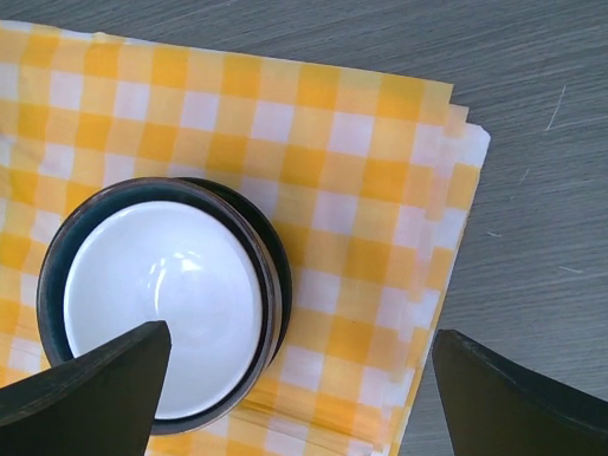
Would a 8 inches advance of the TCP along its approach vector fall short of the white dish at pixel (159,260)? no
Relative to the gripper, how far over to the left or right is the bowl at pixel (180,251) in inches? left by 2.7 inches
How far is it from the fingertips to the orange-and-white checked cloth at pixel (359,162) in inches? 6.8 inches
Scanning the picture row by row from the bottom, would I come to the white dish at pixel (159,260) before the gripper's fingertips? no
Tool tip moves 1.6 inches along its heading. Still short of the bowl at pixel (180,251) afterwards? yes
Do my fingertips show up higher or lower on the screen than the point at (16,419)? higher
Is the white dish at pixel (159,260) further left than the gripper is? yes
